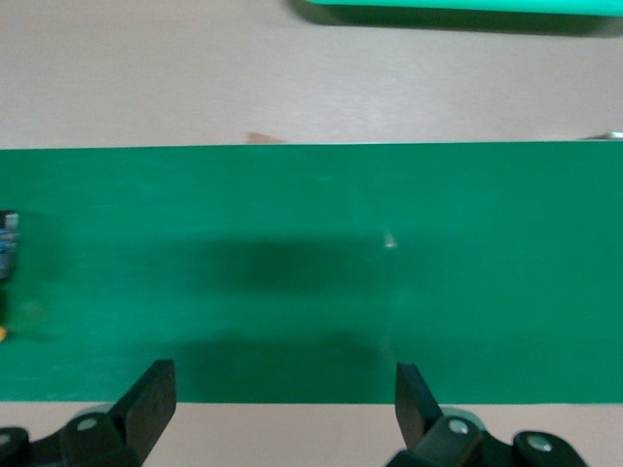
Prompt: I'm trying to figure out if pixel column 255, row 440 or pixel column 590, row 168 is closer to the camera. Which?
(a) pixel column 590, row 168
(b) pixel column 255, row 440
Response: (a) pixel column 590, row 168

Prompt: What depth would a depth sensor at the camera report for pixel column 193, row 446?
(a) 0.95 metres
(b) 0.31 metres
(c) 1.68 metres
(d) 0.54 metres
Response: (b) 0.31 metres

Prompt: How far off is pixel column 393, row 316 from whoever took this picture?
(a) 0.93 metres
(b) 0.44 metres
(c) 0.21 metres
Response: (c) 0.21 metres

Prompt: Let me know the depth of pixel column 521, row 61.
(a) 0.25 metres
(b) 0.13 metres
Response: (a) 0.25 metres

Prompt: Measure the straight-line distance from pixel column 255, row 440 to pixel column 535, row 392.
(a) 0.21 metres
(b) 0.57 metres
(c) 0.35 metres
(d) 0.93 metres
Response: (a) 0.21 metres

